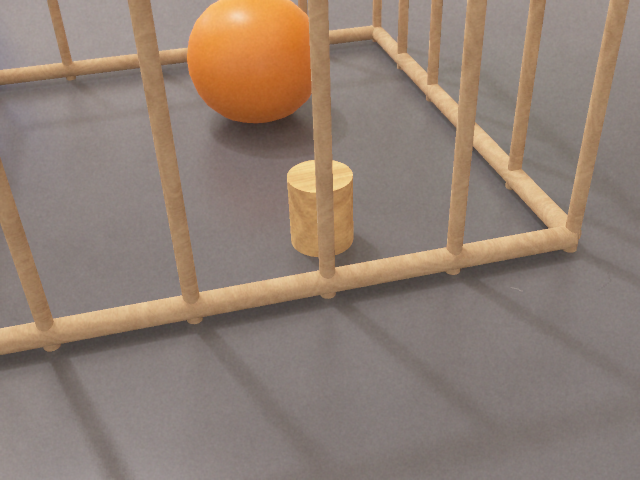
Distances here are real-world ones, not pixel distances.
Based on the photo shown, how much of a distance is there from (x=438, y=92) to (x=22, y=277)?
0.822 feet

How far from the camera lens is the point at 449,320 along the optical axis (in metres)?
0.264

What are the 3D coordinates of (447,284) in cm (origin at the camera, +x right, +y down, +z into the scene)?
(4.9, 1.7, 28.1)

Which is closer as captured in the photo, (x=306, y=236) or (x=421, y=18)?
(x=306, y=236)

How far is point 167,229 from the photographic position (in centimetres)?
31.9

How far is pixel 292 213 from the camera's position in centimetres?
29.4

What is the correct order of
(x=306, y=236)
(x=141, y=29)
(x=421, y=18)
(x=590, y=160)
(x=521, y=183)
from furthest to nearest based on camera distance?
(x=421, y=18) > (x=521, y=183) > (x=306, y=236) > (x=590, y=160) > (x=141, y=29)

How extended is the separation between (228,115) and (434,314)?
0.175m

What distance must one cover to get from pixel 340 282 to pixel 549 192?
122 mm

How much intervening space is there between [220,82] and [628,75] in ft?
0.817

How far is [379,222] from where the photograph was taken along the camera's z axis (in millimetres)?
318

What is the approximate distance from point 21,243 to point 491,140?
0.223 m

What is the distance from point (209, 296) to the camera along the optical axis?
263mm

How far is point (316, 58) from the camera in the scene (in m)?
0.221

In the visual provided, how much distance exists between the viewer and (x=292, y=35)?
36.3 cm

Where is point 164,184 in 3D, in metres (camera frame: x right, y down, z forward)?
(-0.050, -0.018, 0.233)

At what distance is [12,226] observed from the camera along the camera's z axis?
227 mm

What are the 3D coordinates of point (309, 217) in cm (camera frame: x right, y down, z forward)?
(-0.4, -0.9, 28.8)

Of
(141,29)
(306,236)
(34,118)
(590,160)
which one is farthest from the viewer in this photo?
(34,118)

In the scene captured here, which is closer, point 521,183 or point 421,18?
point 521,183

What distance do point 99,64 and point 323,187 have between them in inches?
10.65

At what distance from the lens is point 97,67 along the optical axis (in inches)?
18.08

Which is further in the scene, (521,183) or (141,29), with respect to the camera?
(521,183)
